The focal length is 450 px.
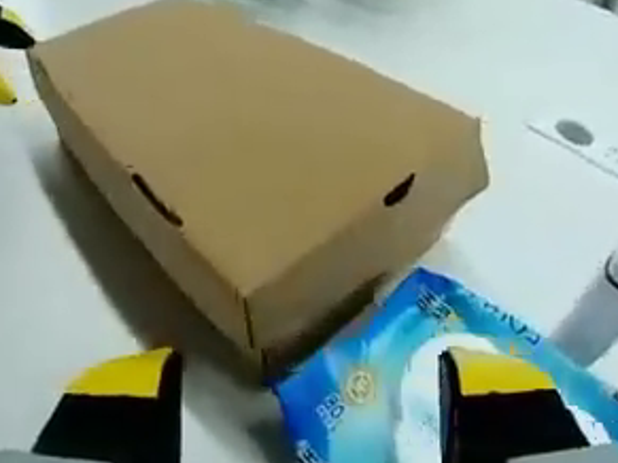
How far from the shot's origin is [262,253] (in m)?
0.154

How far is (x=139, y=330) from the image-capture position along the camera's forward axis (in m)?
0.233

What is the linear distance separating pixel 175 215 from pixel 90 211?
16.6 cm

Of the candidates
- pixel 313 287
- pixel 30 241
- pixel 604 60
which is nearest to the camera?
pixel 313 287

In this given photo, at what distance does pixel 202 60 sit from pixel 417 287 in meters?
0.181

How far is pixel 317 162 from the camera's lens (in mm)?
186

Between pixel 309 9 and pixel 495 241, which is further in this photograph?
pixel 309 9

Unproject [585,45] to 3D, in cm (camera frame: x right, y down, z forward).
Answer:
(41.6, -26.0, 53.2)

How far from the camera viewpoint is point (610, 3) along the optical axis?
227.8cm

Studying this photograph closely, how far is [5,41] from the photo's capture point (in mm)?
270

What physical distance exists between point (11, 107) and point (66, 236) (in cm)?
23.3

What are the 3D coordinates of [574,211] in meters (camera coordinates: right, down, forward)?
(0.202, -0.009, 0.300)

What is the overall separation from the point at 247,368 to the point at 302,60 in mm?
177

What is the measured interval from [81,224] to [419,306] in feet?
0.748

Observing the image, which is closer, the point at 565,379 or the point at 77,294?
the point at 565,379

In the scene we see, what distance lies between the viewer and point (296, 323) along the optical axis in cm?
17.7

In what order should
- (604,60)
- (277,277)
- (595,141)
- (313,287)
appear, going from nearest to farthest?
1. (277,277)
2. (313,287)
3. (595,141)
4. (604,60)

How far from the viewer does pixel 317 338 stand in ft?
0.687

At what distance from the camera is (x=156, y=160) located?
0.615 ft

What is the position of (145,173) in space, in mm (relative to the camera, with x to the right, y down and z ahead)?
(-70, -24, 181)

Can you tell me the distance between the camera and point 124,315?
23.9cm

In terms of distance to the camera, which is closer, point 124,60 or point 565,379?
point 565,379
